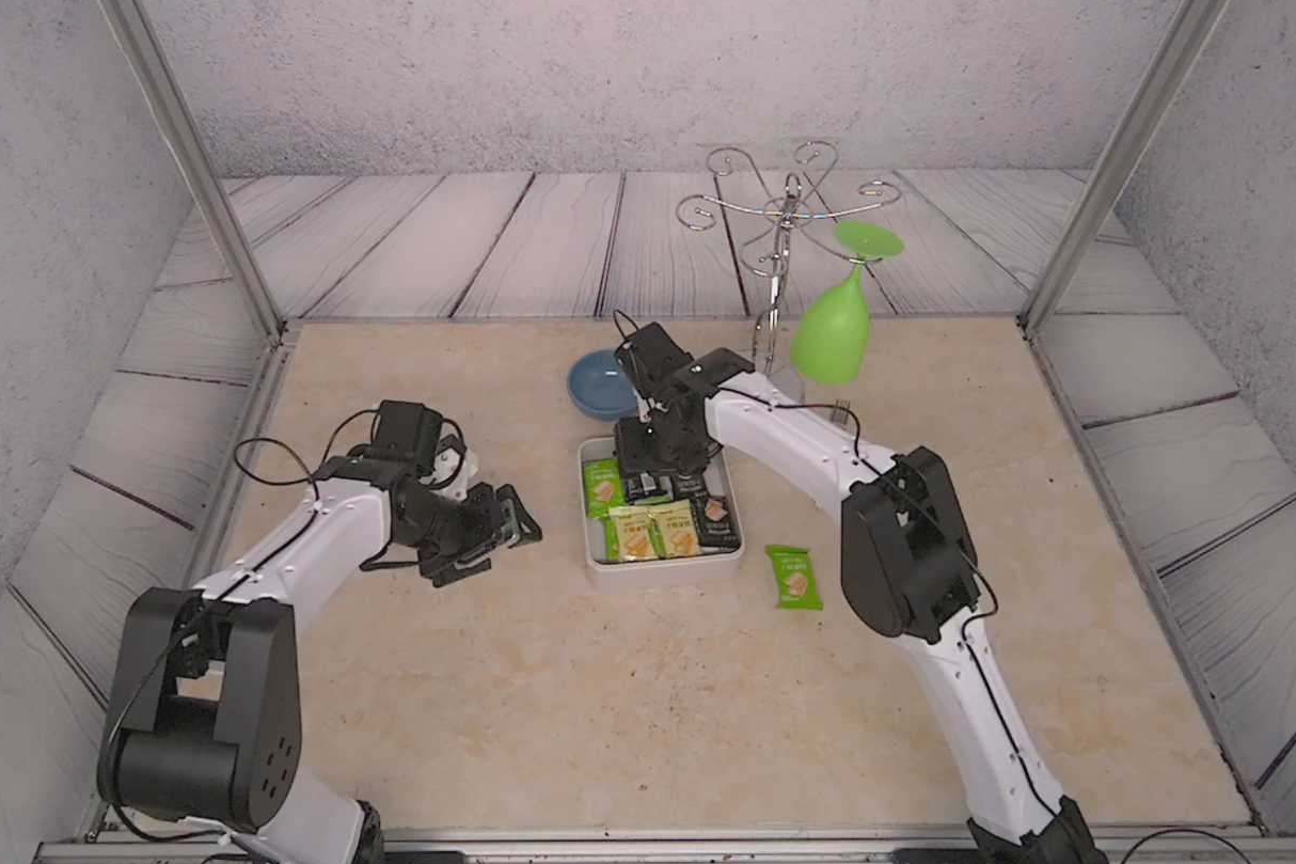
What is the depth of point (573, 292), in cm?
124.0
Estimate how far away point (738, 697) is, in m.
0.870
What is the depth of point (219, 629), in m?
0.486
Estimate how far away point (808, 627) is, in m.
0.924
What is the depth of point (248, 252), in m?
1.165
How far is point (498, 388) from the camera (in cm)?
116.6
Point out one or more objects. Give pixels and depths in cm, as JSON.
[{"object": "white plastic storage box", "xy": [723, 568], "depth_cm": 95.5}, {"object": "green cookie packet in box", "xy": [603, 482], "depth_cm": 101.1}, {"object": "green plastic wine glass", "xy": [832, 347], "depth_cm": 90.5}, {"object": "yellow-green cookie packet", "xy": [636, 540], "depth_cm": 95.9}, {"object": "pale yellow cookie packet", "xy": [673, 525], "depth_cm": 97.1}]
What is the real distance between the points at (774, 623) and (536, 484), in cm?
34.7
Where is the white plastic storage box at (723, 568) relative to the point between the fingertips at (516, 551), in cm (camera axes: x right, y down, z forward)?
23.8, 3.3, 6.1
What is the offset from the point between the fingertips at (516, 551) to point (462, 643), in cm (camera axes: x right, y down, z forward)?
-6.3, 10.9, 2.1
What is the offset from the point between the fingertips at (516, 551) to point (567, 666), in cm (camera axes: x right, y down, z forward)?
5.7, 12.8, -0.1
